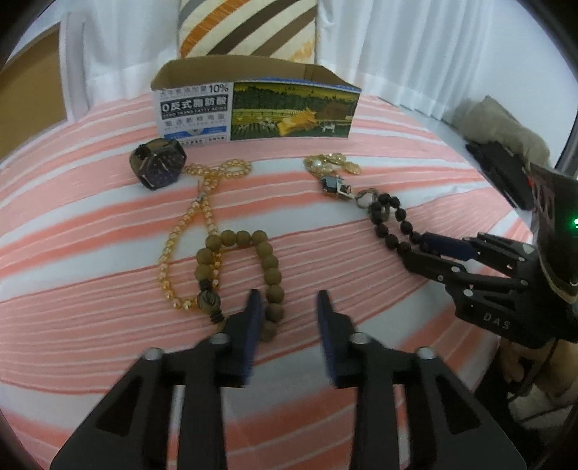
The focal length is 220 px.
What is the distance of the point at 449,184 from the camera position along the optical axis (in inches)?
12.00

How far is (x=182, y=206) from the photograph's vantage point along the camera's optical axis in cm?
17.2

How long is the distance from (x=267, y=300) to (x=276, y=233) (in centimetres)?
5.6

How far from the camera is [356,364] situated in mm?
66

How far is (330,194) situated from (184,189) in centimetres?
13.8

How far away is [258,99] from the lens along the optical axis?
0.220m

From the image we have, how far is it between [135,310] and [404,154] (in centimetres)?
42.2

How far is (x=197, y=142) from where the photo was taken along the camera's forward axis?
0.765ft

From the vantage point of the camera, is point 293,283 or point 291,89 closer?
point 293,283

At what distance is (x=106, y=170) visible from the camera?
0.191m

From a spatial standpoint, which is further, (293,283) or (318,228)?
(318,228)

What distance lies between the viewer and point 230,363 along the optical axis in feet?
0.216

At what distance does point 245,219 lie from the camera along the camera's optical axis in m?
0.173

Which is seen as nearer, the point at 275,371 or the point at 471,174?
the point at 275,371

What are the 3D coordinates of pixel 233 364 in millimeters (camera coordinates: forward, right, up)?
(66, -18, -43)

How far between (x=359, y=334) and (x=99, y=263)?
176 millimetres

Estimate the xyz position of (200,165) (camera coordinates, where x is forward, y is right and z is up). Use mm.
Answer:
(206, -88, 74)

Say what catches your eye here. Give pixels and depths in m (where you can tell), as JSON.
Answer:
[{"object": "pink-striped bed", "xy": [90, 234]}, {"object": "square pendant", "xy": [336, 186], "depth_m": 0.207}, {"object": "open cardboard box", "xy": [259, 105], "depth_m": 0.226}, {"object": "brown wooden bracelet", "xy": [238, 274]}]
